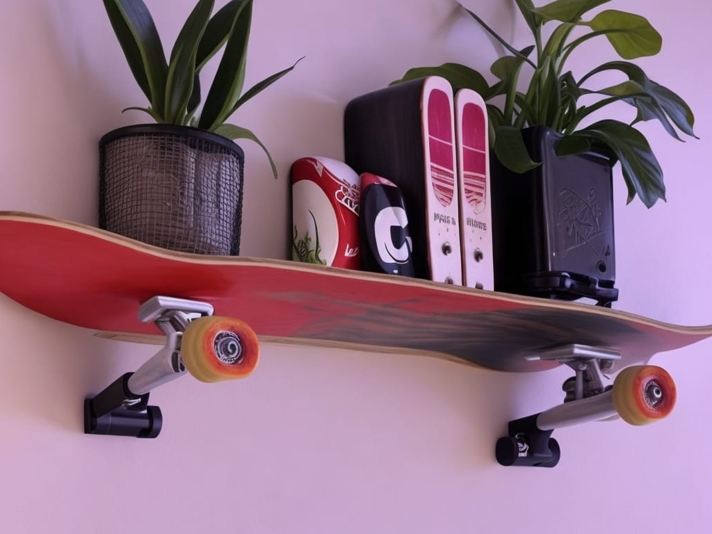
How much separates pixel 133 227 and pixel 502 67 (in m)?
0.79

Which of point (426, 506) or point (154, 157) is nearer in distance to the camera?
point (154, 157)

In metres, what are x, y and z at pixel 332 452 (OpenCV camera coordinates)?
(-0.04, 0.28, 1.36)

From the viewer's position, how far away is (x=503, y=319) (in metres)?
1.29

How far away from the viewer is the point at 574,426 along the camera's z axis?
1.72 metres

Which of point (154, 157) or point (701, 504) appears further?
point (701, 504)

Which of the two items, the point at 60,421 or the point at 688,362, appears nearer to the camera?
the point at 60,421

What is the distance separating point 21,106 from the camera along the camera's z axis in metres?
1.13

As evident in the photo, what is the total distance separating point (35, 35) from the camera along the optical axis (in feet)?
3.82

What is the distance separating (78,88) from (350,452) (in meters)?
0.66

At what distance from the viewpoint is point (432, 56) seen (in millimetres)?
1659

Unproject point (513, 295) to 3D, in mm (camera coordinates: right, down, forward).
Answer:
(211, 39, 1200)

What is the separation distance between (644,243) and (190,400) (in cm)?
110

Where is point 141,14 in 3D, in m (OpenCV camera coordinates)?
(-0.26, -0.31, 1.10)

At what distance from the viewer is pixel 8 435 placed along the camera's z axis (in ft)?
3.43

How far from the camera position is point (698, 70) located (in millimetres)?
2114

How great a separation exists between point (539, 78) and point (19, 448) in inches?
40.3

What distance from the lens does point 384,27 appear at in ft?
5.22

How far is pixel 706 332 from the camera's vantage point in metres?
1.44

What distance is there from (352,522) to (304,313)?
0.38 meters

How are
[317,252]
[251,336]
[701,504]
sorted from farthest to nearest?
[701,504] > [317,252] > [251,336]

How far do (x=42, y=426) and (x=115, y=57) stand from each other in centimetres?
52

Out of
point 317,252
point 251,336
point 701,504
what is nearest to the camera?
point 251,336
